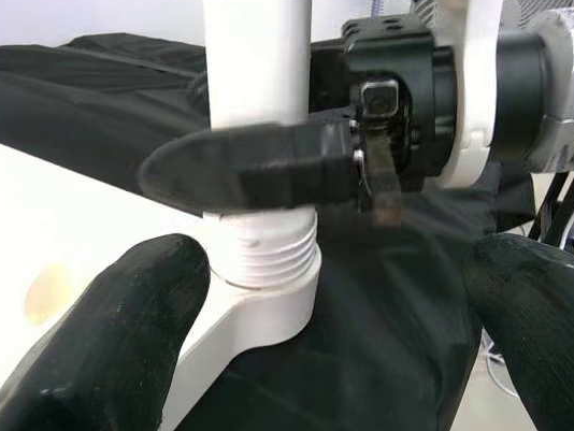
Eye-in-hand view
**Is point [257, 147] in front of point [116, 358], as seen from the camera? Write 1 for yes and 0 for no.**
0

**From the camera, how far is point [315, 388]? Reply in plain English.**
From the viewpoint of this photo, point [315, 388] is 22.5 cm away.

**Can you measure point [257, 147] to point [349, 39]? Reply in plain English.**
The real-world distance between point [257, 147] and point [349, 39] is approximately 4.7 cm.

**I want to know how far point [475, 73] is from the camera. Reply in plain English.**
Measured from the camera, point [475, 73] is 12.7 cm away.

**What is the distance between the camera and point [319, 167]? Reply in plain English.**
As far as I can tell, point [319, 167] is 13.3 cm from the camera.

**What is the true 3D distance from point [319, 167] to point [315, 388]? Reply in plain English.**
A straight line from point [319, 167] to point [315, 388] would be 14.0 cm long.

